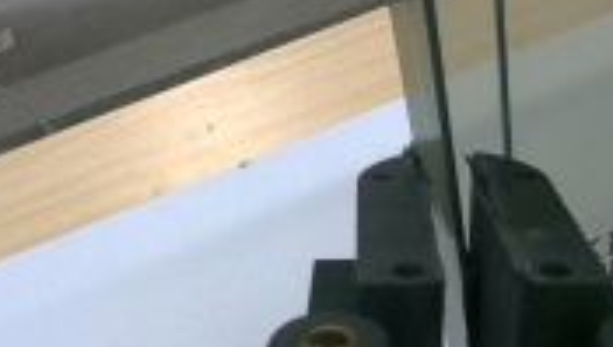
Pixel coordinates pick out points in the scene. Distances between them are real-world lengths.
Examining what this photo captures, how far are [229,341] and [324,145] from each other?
0.086 meters

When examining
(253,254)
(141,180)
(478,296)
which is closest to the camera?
(478,296)

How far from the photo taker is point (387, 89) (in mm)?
328

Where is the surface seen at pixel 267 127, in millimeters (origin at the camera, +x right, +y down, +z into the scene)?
(-15, -20, 328)

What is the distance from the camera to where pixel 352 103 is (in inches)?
12.85

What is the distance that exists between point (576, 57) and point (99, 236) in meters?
0.194

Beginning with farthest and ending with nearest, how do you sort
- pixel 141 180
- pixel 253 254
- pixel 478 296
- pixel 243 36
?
pixel 243 36 → pixel 141 180 → pixel 253 254 → pixel 478 296

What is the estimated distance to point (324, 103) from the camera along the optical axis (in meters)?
0.331

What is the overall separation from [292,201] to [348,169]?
0.023m

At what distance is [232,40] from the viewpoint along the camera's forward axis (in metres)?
1.671

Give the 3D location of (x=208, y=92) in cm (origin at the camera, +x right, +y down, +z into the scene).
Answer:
(-4.4, -3.7, 35.7)

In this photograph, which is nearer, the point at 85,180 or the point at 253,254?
the point at 253,254

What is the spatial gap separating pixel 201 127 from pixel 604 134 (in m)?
0.226

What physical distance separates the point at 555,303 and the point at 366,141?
20.0 centimetres

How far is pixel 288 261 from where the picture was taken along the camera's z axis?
0.790 ft

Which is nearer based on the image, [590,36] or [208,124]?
[590,36]

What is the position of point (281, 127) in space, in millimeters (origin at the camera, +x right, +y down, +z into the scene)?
(-9, -19, 326)

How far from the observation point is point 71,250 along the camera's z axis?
268 mm

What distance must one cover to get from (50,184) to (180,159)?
0.186ft

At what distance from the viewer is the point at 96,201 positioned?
12.50 inches

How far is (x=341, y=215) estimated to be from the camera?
250mm

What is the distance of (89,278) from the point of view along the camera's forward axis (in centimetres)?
25.6

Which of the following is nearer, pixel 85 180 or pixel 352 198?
pixel 352 198
